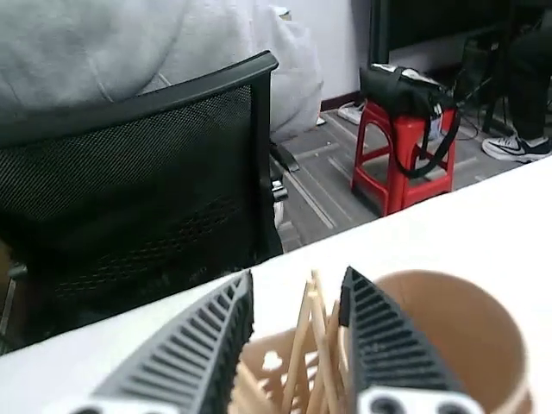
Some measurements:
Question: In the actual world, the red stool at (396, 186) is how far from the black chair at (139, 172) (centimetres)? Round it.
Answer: about 116 centimeters

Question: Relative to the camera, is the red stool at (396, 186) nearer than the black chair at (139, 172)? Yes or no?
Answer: no

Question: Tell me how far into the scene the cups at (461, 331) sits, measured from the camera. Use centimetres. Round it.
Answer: about 20 centimeters

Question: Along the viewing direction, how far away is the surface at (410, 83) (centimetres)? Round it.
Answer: about 137 centimeters

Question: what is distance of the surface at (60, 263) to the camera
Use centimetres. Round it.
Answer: about 64 centimeters

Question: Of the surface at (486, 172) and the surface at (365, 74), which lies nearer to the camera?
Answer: the surface at (365, 74)

